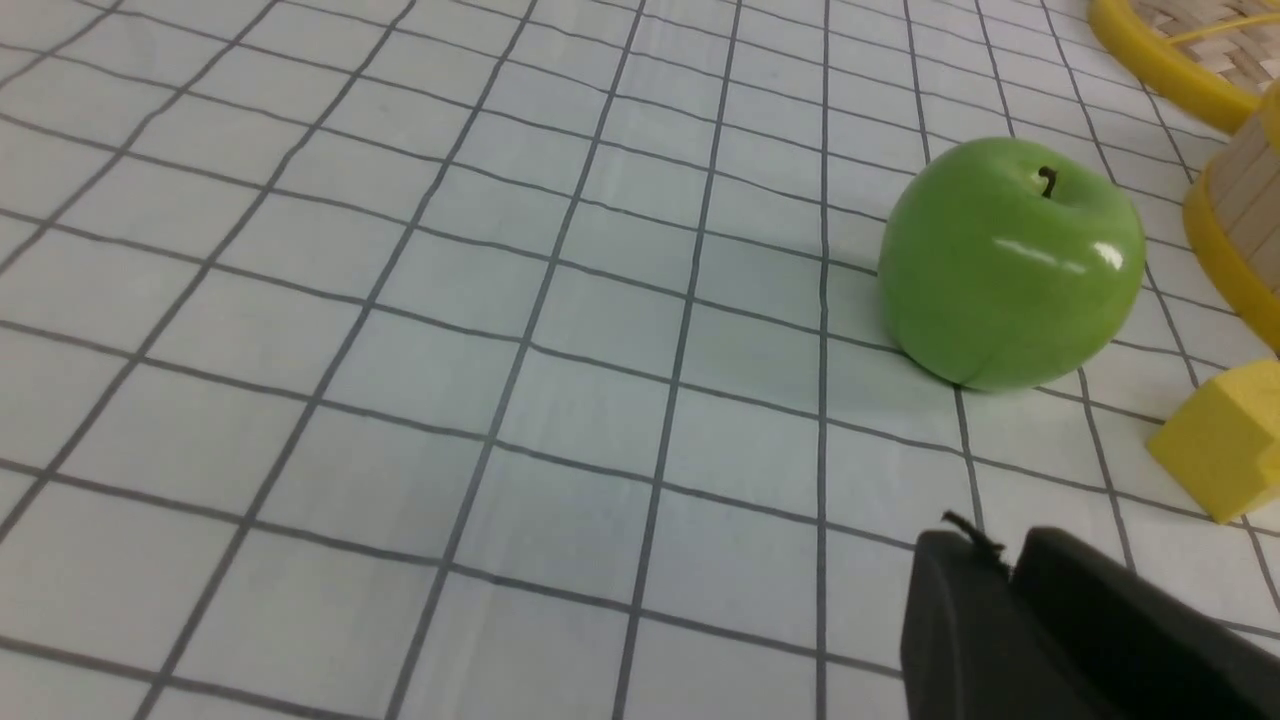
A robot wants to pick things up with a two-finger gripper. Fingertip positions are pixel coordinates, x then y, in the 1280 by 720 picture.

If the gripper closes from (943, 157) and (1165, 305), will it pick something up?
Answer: No

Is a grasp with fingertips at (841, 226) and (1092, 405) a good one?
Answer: No

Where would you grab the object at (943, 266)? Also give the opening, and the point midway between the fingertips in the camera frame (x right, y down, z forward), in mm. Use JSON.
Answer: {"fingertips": [[886, 195], [1130, 354]], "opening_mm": 88, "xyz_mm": [111, -31, 283]}

